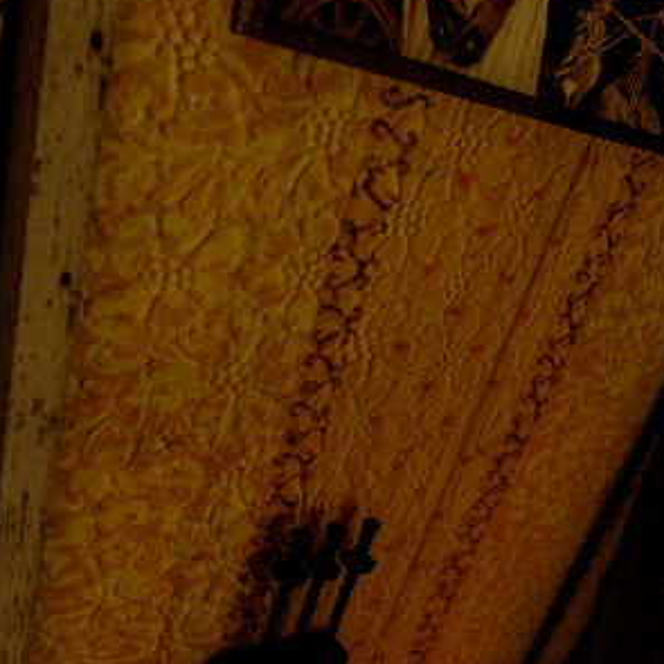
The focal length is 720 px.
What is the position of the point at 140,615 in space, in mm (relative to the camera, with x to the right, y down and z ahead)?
(-269, 401, 944)

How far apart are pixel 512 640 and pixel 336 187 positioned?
1270mm

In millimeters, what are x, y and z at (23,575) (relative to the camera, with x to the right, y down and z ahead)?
(-347, 274, 739)

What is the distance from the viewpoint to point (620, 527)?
5.73 feet

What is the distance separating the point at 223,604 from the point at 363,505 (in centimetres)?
27

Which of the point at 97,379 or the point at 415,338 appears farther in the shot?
the point at 415,338

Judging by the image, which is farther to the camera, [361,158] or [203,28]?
[361,158]

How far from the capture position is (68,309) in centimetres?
66

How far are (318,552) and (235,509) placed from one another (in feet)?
0.70

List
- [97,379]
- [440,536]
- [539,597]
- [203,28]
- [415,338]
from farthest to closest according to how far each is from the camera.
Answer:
[539,597], [440,536], [415,338], [97,379], [203,28]

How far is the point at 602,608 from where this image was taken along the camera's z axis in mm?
1602

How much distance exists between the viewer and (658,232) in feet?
4.30

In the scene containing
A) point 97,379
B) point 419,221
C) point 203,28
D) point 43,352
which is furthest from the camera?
point 419,221

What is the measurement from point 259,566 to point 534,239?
2.04 feet

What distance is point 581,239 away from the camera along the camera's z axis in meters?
1.19

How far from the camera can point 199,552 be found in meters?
0.97

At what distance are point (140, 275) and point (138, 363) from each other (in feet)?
0.34

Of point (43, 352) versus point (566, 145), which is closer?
point (43, 352)

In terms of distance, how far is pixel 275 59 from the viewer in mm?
765

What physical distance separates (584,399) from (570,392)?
0.05 metres

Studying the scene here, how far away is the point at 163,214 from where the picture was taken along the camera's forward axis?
2.45ft

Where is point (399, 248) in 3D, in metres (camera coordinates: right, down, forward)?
(0.08, -0.10, 0.97)

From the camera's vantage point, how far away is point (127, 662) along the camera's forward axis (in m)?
0.96
